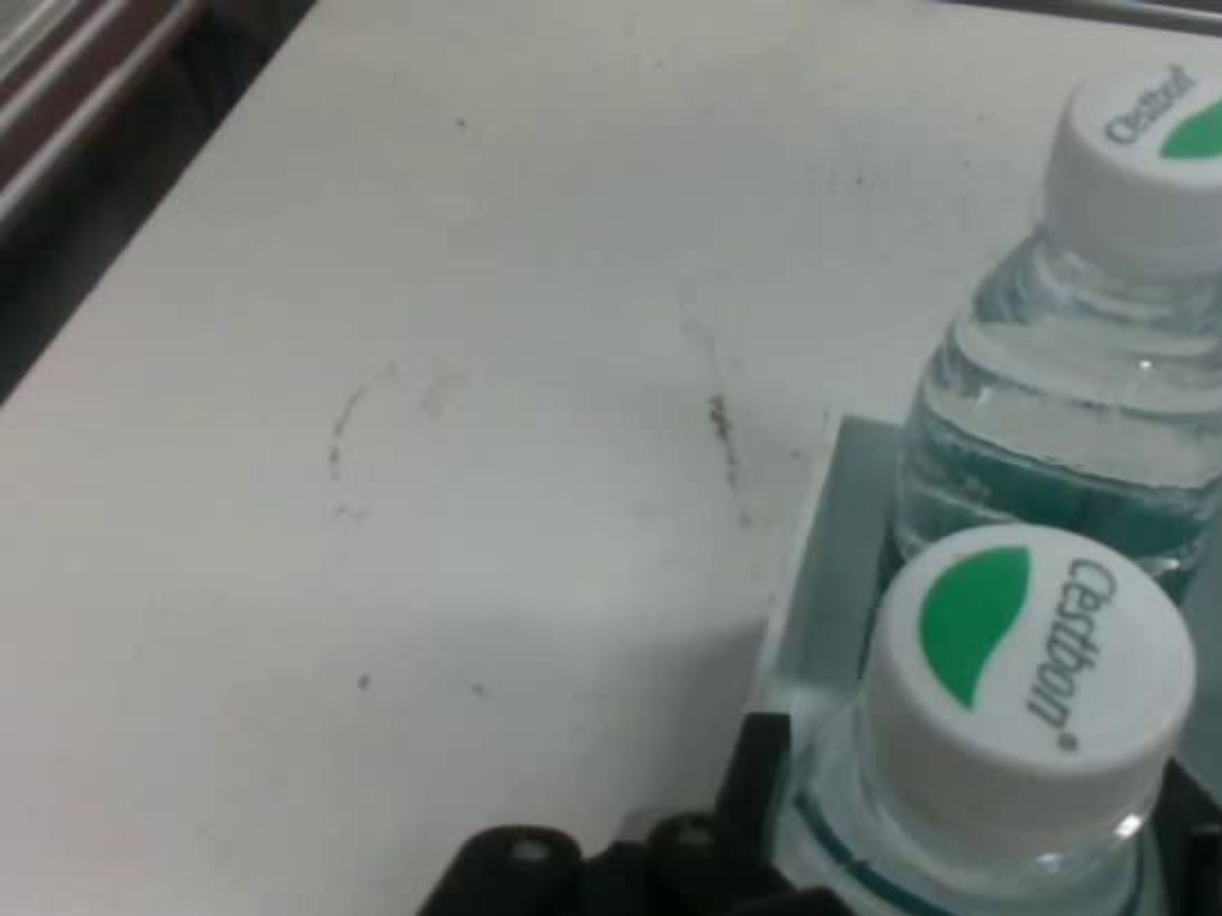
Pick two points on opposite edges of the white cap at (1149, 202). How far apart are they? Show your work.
Actual size ≈ 3.3 cm
Edge pixels: (1127, 278), (1189, 71)
Size in pixels = sqrt((1189 - 1127)^2 + (278 - 71)^2) = 216 px
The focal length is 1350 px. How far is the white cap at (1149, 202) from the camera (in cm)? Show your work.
Depth = focal length * actual size / size in pixels = 1350 * 3.3 / 216 = 20.6 cm
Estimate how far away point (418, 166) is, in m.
0.512
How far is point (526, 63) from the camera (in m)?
0.562
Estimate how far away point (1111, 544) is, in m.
0.236
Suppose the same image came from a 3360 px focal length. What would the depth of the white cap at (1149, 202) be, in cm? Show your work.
Depth = focal length * actual size / size in pixels = 3360 * 3.3 / 216 = 51.3 cm
